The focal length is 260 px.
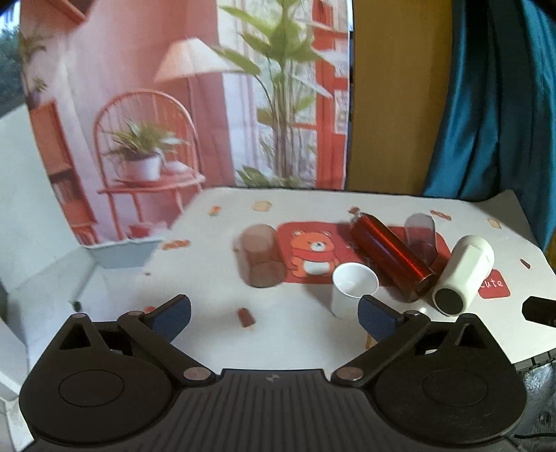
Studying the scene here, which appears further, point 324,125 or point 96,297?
point 96,297

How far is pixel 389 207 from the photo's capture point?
607 millimetres

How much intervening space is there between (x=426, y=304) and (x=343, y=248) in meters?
0.195

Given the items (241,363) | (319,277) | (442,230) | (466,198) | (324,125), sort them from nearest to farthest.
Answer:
(241,363) → (319,277) → (442,230) → (466,198) → (324,125)

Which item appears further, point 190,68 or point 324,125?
point 324,125

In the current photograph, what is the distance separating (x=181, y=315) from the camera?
0.397ft

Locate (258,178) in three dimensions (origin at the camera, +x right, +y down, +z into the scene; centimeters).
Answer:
(-5.2, -19.7, 88.7)

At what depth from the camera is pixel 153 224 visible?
3.212 ft

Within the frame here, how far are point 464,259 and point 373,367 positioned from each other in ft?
1.310

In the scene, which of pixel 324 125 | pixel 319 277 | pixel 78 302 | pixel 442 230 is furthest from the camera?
pixel 78 302

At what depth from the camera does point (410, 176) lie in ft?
2.256

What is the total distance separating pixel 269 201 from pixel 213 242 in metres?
0.196

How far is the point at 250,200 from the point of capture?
2.155ft

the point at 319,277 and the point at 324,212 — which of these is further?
the point at 324,212

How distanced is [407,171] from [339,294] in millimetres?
545

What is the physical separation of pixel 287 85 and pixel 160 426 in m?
0.821

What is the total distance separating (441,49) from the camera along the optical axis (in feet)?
1.365

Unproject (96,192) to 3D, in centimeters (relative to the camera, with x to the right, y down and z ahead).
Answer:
(-71.6, -17.2, 86.5)

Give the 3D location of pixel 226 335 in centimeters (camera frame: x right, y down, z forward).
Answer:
(-6.9, 14.6, 35.5)

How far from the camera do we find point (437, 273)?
420mm

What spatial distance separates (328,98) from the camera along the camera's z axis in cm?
71.9

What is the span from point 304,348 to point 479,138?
637 millimetres

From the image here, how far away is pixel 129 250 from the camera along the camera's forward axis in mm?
1070
